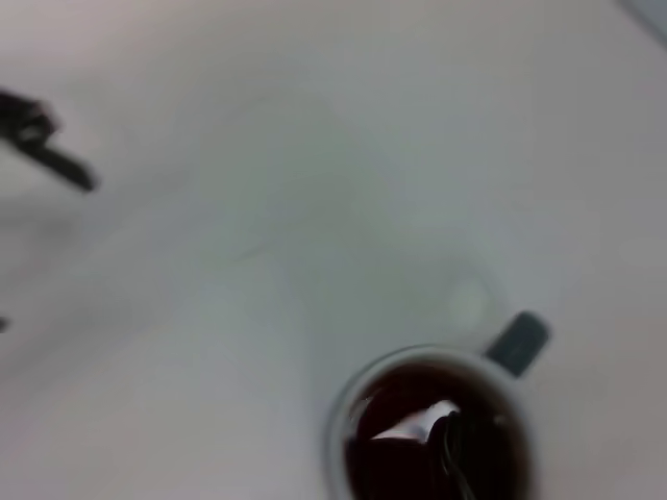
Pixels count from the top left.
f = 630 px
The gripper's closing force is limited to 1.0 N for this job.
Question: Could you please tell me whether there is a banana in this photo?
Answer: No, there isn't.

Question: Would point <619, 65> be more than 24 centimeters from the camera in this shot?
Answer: Yes

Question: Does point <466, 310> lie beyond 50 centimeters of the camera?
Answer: No

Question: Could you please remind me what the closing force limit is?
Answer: 1.0 N

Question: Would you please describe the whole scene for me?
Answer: The view looks down on a pale, mostly empty surface, and the picture is rather blurry. A light-rimmed mug with a dark handle and a dark reddish interior sits near the bottom edge, with something dark and something white visible within its rim. A dark object pokes in from the left edge, and a small greyish patch shows in the top right corner.

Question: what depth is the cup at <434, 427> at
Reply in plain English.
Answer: The scene depth at the cup at <434, 427> is 31.2 centimeters.

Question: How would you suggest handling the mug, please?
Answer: Grip it gently by the handle or rim and keep it upright, in case its contents spill.

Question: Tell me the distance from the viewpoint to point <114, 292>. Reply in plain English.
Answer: The distance from the camera to point <114, 292> is 34.3 centimeters.

